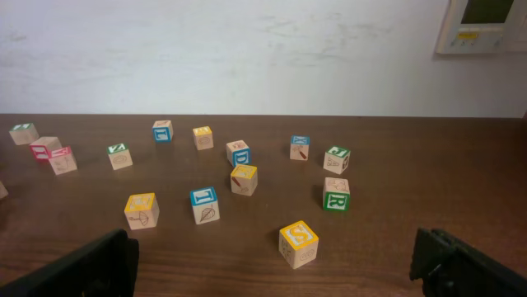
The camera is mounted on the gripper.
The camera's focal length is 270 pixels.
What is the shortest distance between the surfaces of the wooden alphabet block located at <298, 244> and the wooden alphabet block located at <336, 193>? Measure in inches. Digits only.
2.7
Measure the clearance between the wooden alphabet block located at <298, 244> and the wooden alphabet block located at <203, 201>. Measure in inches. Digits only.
3.5
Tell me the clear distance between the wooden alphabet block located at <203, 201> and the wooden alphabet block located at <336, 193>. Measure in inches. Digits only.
5.2
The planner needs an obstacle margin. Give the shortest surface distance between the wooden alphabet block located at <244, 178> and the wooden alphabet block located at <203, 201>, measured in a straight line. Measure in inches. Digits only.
1.5
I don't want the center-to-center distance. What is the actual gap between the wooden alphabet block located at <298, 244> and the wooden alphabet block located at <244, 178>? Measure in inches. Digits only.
3.9
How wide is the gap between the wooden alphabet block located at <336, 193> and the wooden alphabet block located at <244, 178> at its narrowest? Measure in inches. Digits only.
3.6
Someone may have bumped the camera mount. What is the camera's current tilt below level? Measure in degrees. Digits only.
30
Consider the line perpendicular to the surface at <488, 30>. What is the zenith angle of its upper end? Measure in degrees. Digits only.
89
